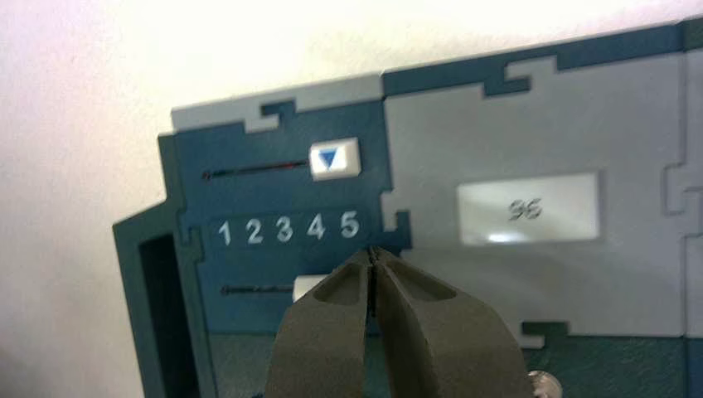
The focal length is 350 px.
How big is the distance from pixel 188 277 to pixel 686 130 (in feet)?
0.69

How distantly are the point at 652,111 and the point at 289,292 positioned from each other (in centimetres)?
15.5

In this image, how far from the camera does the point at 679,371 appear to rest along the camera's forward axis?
127mm

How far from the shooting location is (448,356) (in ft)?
0.23

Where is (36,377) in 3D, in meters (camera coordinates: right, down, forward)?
(-0.297, 0.172, 0.333)

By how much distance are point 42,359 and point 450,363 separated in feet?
1.37

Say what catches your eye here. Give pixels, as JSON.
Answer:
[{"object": "small white blocky bottom slider", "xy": [307, 287]}]

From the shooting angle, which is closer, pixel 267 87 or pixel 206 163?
pixel 206 163

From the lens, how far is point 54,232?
0.30 m

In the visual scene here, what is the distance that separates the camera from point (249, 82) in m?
0.24

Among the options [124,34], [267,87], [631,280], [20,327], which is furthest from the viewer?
[20,327]

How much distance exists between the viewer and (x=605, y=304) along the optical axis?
131 mm

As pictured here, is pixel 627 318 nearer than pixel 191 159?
Yes

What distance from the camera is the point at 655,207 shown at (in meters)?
0.12

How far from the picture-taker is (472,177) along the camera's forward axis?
0.447 ft

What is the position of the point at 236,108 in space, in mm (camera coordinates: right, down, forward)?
(-50, -39, 154)

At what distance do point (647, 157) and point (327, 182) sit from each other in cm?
11.7

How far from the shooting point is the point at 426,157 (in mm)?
139
